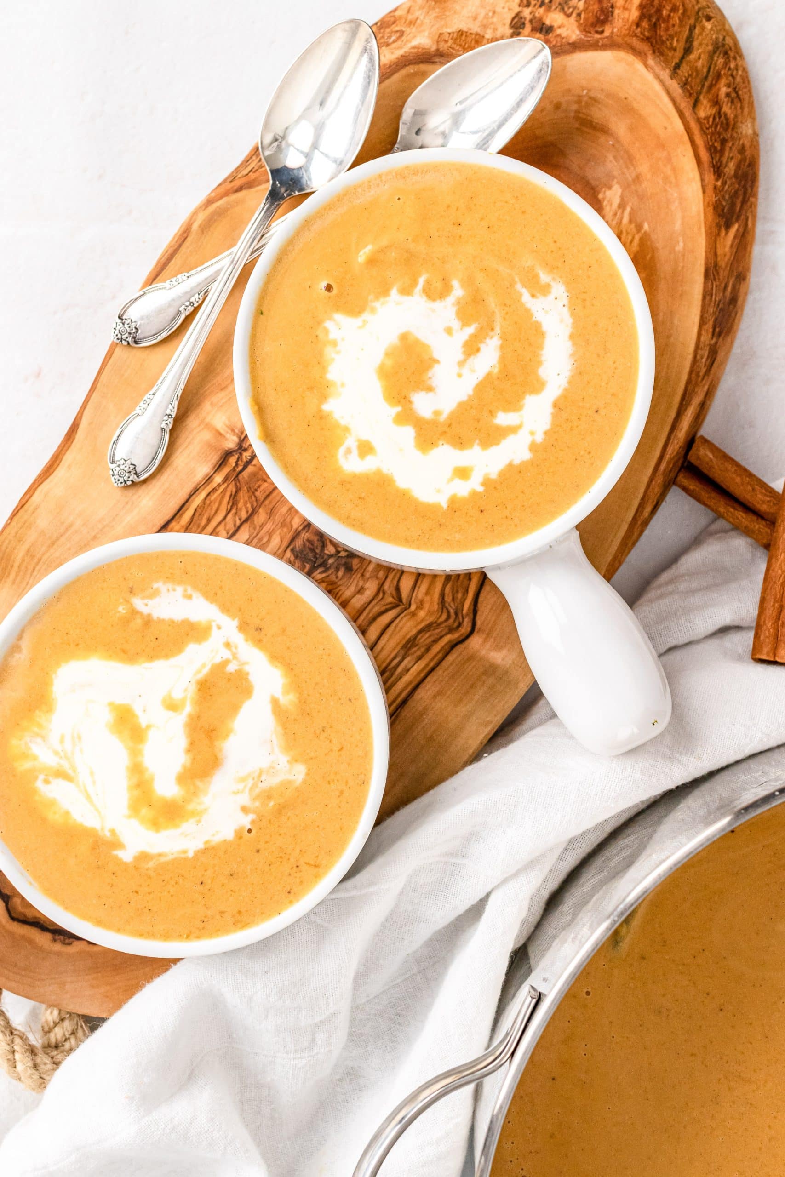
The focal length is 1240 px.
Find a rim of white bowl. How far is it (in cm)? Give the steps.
Location: (480, 553)
Opposite edges: (392, 154), (498, 564)
Span in pixels = sqrt((498 - 392)^2 + (564 - 154)^2) = 423 px
Real span ≈ 12.0 cm
Distance from the camera = focal length * real span / span in pixels = 1240 * 12.0 / 423 = 35.2 cm
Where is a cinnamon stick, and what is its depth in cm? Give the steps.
Location: (725, 504)
Opposite edges: (679, 472), (771, 537)
Span in pixels = sqrt((771 - 679)^2 + (537 - 472)^2) = 113 px
Real span ≈ 3.6 cm
Distance from the camera = focal length * real span / span in pixels = 1240 * 3.6 / 113 = 39.5 cm
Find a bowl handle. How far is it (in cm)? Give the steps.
Location: (585, 648)
Opposite edges: (531, 557), (642, 743)
Span in pixels = sqrt((642 - 531)^2 + (743 - 557)^2) = 217 px
Real span ≈ 6.2 cm
Distance from the camera = focal length * real span / span in pixels = 1240 * 6.2 / 217 = 35.4 cm
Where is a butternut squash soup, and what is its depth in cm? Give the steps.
Location: (445, 357)
Opposite edges: (300, 488), (586, 226)
Span in pixels = sqrt((586 - 300)^2 + (488 - 226)^2) = 388 px
Real span ≈ 11.1 cm
Distance from the camera = focal length * real span / span in pixels = 1240 * 11.1 / 388 = 35.5 cm
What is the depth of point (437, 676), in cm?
38.3
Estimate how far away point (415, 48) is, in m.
0.371
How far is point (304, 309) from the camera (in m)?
0.355
